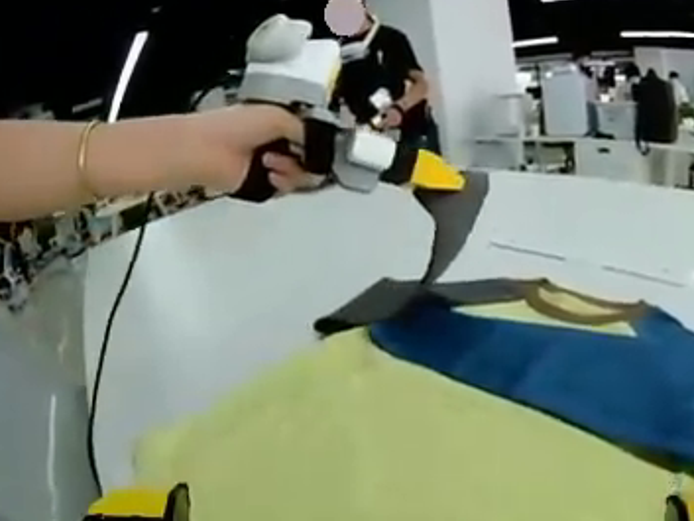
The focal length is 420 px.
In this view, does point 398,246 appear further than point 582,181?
No

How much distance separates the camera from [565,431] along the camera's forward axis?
222 mm

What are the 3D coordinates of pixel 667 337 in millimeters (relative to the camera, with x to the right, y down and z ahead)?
(273, 62, 276)

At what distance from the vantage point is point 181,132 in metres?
0.259

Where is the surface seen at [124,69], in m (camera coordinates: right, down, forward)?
(-2.704, -2.270, 4.052)

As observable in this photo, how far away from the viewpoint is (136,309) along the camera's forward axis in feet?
2.064

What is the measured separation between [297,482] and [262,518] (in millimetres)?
34

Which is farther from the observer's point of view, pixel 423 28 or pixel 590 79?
pixel 423 28

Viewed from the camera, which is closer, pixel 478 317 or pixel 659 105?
pixel 478 317

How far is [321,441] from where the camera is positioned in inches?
10.63

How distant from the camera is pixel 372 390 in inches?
12.39

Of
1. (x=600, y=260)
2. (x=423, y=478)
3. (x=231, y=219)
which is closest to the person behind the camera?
(x=423, y=478)

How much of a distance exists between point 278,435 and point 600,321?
29.9 cm

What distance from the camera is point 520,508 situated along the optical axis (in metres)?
0.180

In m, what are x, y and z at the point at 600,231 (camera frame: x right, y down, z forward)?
(0.396, -0.055, 0.568)

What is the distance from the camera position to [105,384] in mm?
411

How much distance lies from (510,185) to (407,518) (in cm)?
93.5

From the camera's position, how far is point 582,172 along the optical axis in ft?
6.699

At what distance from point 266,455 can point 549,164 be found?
274.9 cm

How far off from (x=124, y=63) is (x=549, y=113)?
4.467 m

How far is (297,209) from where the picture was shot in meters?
1.128

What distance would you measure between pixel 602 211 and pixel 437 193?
54.6cm

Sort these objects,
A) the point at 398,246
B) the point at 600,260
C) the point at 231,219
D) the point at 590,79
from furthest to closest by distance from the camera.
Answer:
the point at 590,79 → the point at 231,219 → the point at 398,246 → the point at 600,260
